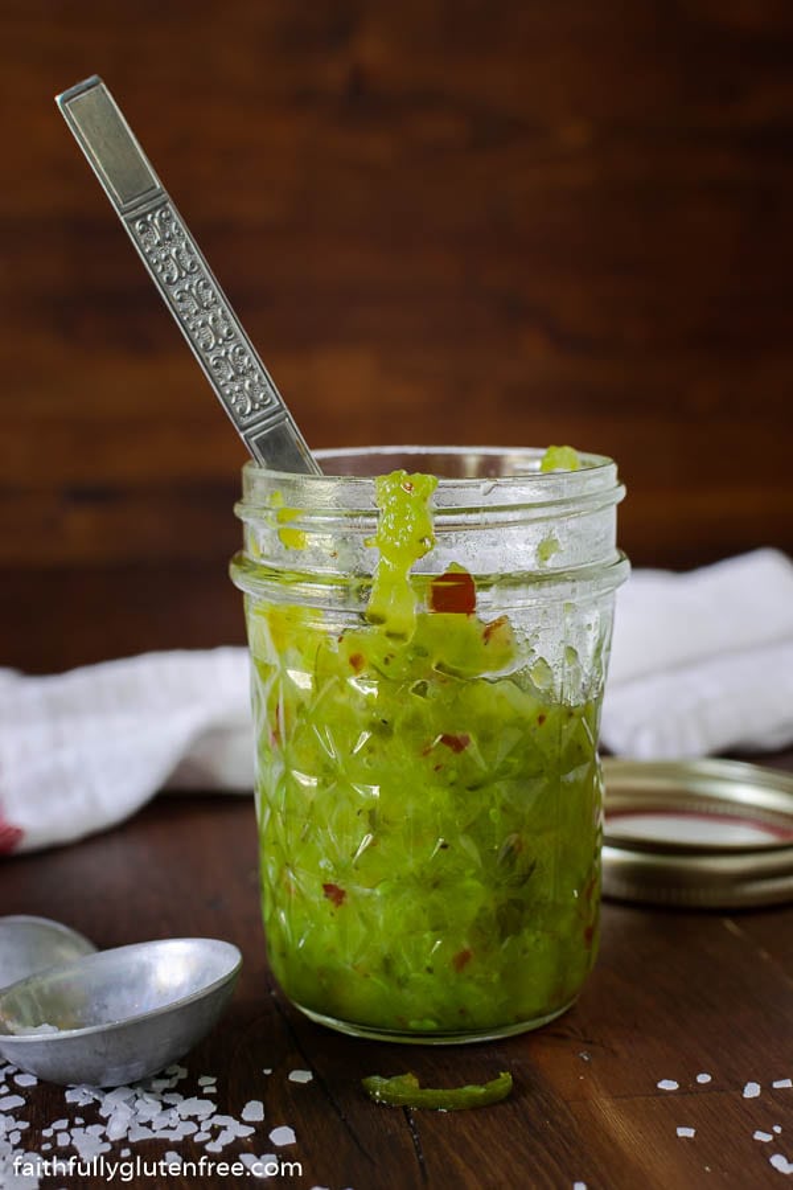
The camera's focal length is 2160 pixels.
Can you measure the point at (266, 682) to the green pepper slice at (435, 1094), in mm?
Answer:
About 80 mm.
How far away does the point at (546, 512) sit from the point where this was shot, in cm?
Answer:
37.2 cm, roughly.
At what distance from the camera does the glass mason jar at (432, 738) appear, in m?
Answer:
The glass mason jar at (432, 738) sits about 0.369 m away.
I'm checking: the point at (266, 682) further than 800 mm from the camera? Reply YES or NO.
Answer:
NO
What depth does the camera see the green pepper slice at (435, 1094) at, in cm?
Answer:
It's 35.9 cm away.
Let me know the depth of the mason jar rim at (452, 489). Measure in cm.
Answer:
I'd estimate 36.5 cm.
